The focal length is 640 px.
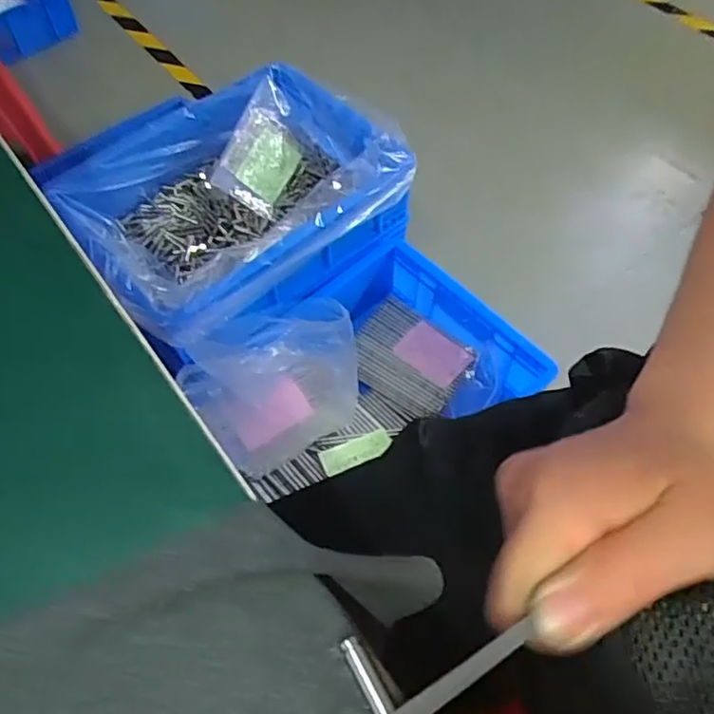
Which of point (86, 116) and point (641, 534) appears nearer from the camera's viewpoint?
point (641, 534)

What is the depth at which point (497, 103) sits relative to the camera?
68.14 inches

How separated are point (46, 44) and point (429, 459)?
49.19 inches

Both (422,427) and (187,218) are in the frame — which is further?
(187,218)

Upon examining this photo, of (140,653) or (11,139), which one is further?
(11,139)

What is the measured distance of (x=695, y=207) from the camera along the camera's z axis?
1.149 meters

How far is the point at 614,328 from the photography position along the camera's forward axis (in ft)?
3.922

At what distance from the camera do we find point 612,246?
1150 millimetres

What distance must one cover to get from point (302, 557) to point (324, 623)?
1.6cm

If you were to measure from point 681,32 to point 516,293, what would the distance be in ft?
2.754

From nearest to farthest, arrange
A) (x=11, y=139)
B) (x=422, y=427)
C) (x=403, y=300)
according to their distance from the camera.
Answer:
(x=422, y=427) < (x=403, y=300) < (x=11, y=139)

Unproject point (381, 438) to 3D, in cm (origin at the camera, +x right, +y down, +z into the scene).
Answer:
(3.1, 10.5, 82.3)

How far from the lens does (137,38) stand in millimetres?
1296

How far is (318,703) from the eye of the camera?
0.144 m

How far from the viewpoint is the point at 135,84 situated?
130.8cm

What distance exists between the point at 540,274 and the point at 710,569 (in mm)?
1051

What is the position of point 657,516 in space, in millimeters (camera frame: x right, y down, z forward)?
(85, 45, 179)

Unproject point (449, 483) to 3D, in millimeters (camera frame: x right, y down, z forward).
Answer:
(57, 78, 390)

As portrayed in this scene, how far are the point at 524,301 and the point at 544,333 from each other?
7.3 cm

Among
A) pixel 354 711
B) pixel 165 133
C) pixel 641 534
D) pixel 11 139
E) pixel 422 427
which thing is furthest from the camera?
pixel 11 139

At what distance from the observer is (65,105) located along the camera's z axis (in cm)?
130.2

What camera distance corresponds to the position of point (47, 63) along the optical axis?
125.5 cm

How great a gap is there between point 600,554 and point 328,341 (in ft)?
1.792
